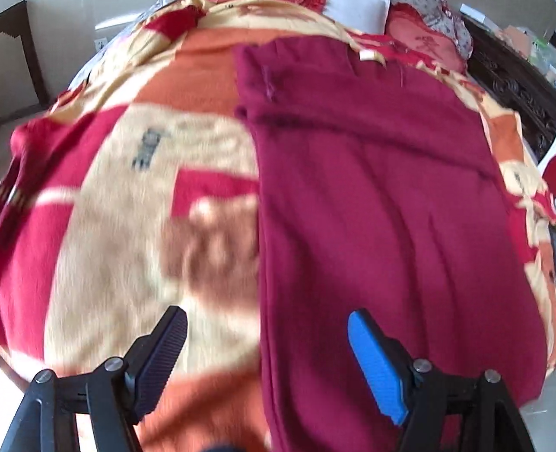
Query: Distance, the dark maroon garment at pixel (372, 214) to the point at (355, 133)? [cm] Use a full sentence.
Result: In the real scene, the dark maroon garment at pixel (372, 214) and the point at (355, 133) are separated by 11.3 centimeters, point to point.
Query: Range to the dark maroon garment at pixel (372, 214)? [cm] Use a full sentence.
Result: The distance between the lens and the dark maroon garment at pixel (372, 214) is 21.9 centimeters.
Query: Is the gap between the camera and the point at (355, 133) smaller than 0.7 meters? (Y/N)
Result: Y.
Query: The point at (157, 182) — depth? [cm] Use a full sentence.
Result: The point at (157, 182) is at a depth of 20.3 centimeters.
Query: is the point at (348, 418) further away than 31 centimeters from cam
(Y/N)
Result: N.
